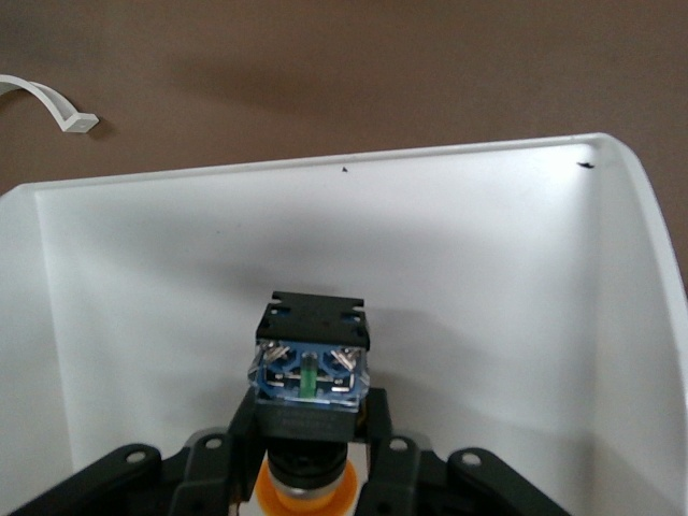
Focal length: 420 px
[request] Report the depth value at point (79, 459). Use centimeters. A rough figure will do. Leave out the unit.
[reply] 23
[request] How far would I have to move to get from point (259, 172) to the yellow button @ (309, 371) in a straight line in centimeters? A rough figure will do. Leave out the unit.
[reply] 9
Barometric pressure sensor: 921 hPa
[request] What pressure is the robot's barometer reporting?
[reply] 921 hPa
[request] Please report the distance between the lens and point (619, 237). Use centimeters. A rough figure will do. Leave out the unit.
[reply] 15
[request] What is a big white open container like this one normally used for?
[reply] It is normally used for holding or storing things.
[request] Determine the distance from point (619, 237) to point (24, 292). Use centimeters. A rough figure will do. Leave out the unit.
[reply] 27
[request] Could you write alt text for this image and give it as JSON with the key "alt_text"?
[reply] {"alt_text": "Black gripper holding a switch-like part with an orange-yellow cap over a white plastic bin"}
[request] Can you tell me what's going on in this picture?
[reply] A black gripper is holding a push-button-style part with an orange-yellow cap and a black and clear body over a white bin that sits against a brown background.
